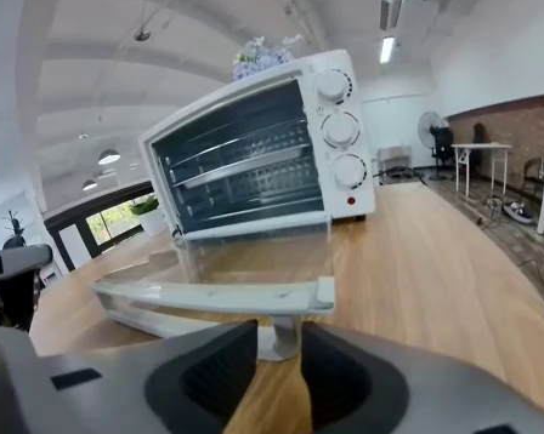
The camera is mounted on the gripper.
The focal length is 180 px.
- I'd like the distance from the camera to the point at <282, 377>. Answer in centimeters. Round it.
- I'd estimate 9 cm.
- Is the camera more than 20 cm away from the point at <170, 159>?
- yes
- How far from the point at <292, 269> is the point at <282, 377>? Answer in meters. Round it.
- I get 0.13 m.
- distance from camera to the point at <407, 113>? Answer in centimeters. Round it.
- About 434 cm from the camera.
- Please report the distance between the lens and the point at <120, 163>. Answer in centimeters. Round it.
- 618 cm, roughly.
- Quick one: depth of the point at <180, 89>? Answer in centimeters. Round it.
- That's 442 cm.
